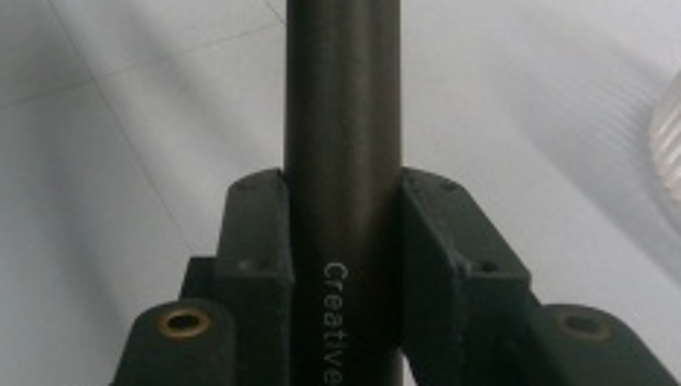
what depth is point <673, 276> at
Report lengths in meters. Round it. 0.26 m
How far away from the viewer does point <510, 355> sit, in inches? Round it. 3 in
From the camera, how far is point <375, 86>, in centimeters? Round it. 9 cm
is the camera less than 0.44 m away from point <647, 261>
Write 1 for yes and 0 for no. 1
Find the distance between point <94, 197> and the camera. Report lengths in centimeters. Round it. 22 cm
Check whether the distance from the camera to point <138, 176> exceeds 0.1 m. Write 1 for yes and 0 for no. 1
